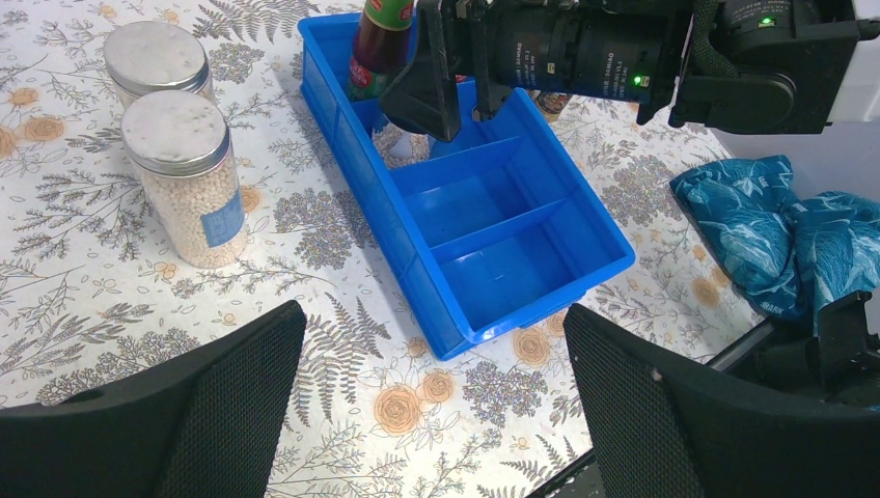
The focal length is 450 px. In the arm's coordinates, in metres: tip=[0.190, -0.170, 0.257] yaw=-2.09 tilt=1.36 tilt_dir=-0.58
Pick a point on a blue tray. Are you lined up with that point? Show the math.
Blue tray: pixel (499, 236)
Going straight down, the gripper lands at: (351, 413)
Gap right in the image ≈ 0.129 m
Gap up in the image ≈ 0.172 m
Image right, in the arm's axes = (cos(yaw), sin(yaw)) = (cos(-2.09), sin(-2.09)) = (-0.496, -0.868)
Image up, in the arm's axes = (-sin(yaw), cos(yaw)) = (0.868, -0.496)
Move = gap right * image right + gap up * image up = 0.129 * (-0.496, -0.868) + 0.172 * (0.868, -0.496) = (0.085, -0.197) m
New position = tip + move = (0.190, -0.170) + (0.085, -0.197) = (0.275, -0.367) m
Distance to move = sqrt(0.085^2 + (-0.197)^2) = 0.215 m
Lined up (within 0.02 m)? 0.215 >= 0.02, so no
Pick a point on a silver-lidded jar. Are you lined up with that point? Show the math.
Silver-lidded jar: pixel (154, 54)
Going straight down, the gripper lands at: (351, 413)
Gap right in the image ≈ -0.160 m
Gap up in the image ≈ 0.189 m
Image right, in the arm's axes = (cos(yaw), sin(yaw)) = (cos(-2.09), sin(-2.09)) = (-0.496, -0.868)
Image up, in the arm's axes = (-sin(yaw), cos(yaw)) = (0.868, -0.496)
Move = gap right * image right + gap up * image up = -0.160 * (-0.496, -0.868) + 0.189 * (0.868, -0.496) = (0.243, 0.045) m
New position = tip + move = (0.190, -0.170) + (0.243, 0.045) = (0.433, -0.125) m
Distance to move = sqrt(0.243^2 + 0.045^2) = 0.247 m
Lined up (within 0.02 m)? 0.247 >= 0.02, so no
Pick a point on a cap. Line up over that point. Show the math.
Cap: pixel (175, 130)
Going straight down, the gripper lands at: (351, 413)
Gap right in the image ≈ -0.133 m
Gap up in the image ≈ 0.132 m
Image right, in the arm's axes = (cos(yaw), sin(yaw)) = (cos(-2.09), sin(-2.09)) = (-0.496, -0.868)
Image up, in the arm's axes = (-sin(yaw), cos(yaw)) = (0.868, -0.496)
Move = gap right * image right + gap up * image up = -0.133 * (-0.496, -0.868) + 0.132 * (0.868, -0.496) = (0.181, 0.050) m
New position = tip + move = (0.190, -0.170) + (0.181, 0.050) = (0.371, -0.120) m
Distance to move = sqrt(0.181^2 + 0.050^2) = 0.188 m
Lined up before moving (within 0.02 m)? 0.188 >= 0.02, so no
